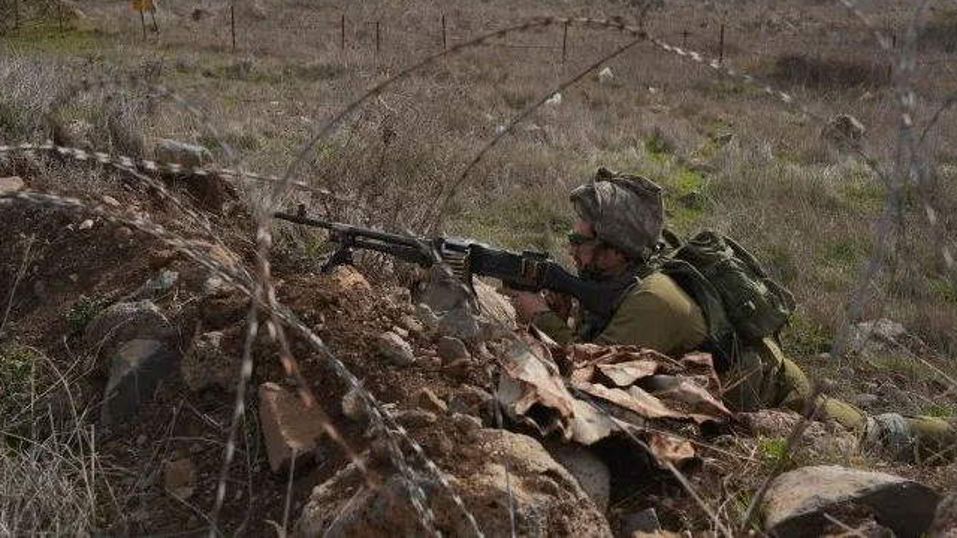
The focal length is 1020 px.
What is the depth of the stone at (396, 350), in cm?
291.0
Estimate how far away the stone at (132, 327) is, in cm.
331.6
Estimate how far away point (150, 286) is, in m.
3.572
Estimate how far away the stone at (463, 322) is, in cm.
313.6
